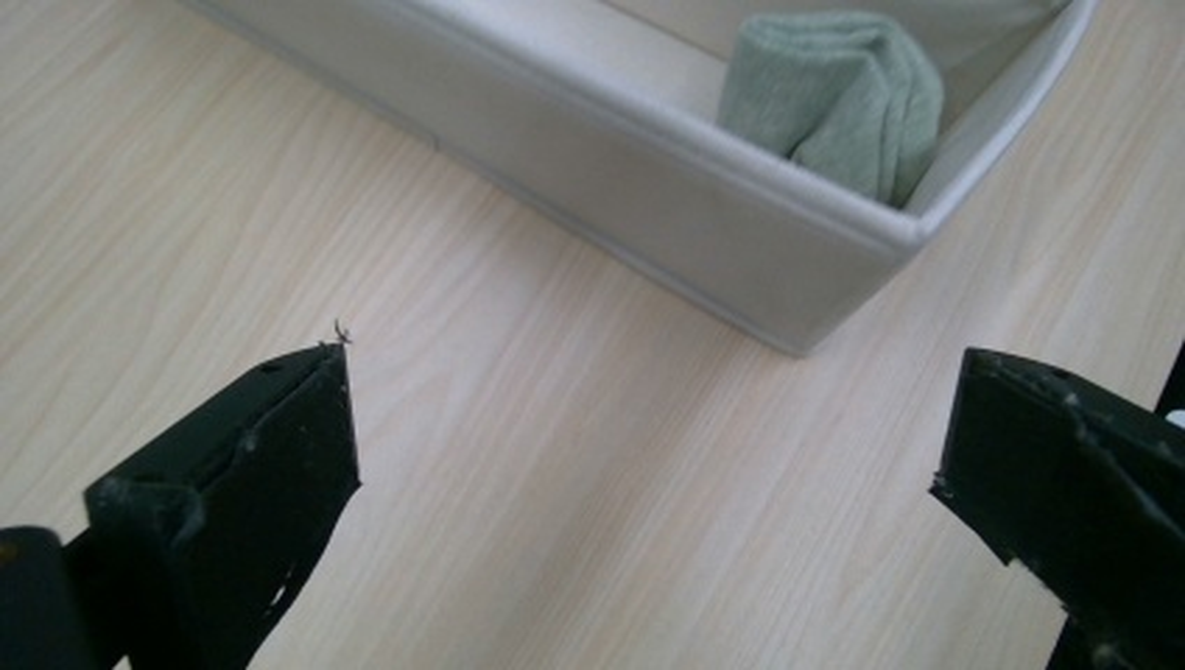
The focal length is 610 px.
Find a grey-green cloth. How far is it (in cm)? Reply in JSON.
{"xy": [834, 82], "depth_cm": 18.4}
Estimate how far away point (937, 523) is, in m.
0.224
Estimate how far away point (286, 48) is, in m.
0.278
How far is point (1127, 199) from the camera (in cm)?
25.7
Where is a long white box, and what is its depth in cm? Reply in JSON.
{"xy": [560, 90], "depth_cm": 17.1}
